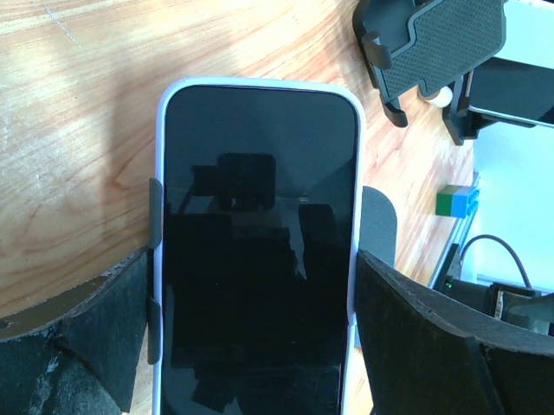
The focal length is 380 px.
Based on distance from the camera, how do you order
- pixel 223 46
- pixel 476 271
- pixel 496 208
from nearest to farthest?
pixel 223 46 → pixel 496 208 → pixel 476 271

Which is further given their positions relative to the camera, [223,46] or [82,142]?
[223,46]

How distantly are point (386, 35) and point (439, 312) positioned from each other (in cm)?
21.5

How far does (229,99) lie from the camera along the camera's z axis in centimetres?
12.7

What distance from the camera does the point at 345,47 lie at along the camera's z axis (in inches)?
10.56

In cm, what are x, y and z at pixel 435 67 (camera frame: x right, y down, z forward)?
(11.2, -10.0, 27.0)

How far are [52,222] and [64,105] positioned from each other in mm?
39

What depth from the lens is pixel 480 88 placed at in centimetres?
46.7

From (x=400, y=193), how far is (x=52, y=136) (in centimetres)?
34.6

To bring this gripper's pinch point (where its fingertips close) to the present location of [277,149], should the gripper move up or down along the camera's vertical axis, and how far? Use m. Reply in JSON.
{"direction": "up", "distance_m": 0.039}

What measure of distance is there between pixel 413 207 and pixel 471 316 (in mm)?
375

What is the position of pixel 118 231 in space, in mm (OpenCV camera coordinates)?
(-62, 9, 142)

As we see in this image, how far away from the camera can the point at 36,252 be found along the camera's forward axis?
11.8 cm

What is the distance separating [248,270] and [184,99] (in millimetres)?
63

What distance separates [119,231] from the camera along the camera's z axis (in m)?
0.142

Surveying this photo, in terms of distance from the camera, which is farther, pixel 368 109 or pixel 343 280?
pixel 368 109

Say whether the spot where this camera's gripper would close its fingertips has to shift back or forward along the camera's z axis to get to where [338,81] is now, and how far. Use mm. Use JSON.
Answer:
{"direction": "forward", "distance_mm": 116}

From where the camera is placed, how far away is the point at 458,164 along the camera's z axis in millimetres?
609

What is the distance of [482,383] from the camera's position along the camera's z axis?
64 mm

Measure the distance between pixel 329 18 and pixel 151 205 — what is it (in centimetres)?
18.8

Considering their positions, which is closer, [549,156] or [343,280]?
[343,280]

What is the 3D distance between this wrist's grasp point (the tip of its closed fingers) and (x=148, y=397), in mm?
81

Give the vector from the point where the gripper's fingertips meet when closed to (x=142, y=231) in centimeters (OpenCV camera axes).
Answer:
(-4.6, -0.9, 0.1)

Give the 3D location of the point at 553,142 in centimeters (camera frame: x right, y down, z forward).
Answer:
(48.5, -11.5, 67.8)

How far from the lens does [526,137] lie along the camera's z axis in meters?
0.695

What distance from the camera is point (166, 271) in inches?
5.04

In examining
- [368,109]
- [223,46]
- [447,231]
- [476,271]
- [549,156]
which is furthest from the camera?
[476,271]
